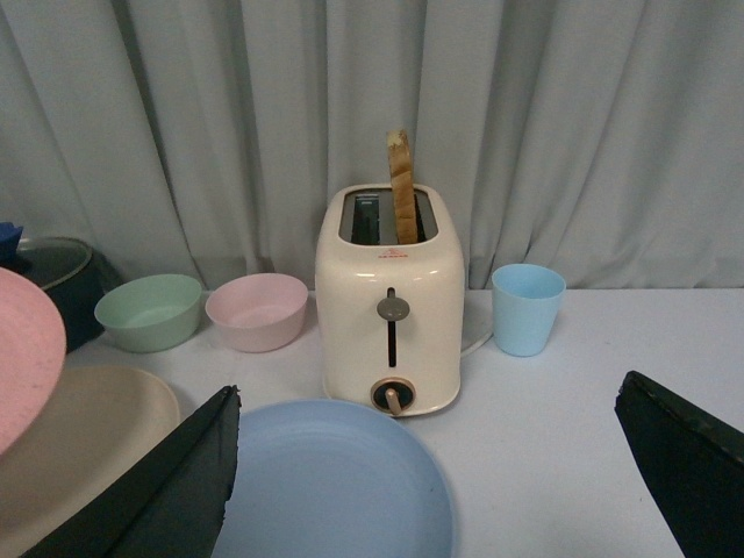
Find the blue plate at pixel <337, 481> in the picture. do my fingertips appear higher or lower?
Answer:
higher
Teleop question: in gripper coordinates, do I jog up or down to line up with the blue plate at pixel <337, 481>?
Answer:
down
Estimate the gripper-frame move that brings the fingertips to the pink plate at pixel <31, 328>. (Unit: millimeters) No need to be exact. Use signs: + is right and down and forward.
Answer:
[-270, 135, 211]
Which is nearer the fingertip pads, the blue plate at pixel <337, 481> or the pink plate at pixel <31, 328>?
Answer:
blue plate
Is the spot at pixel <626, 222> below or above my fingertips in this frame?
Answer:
above
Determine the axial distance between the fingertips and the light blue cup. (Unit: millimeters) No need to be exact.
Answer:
319
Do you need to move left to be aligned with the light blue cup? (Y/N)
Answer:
N
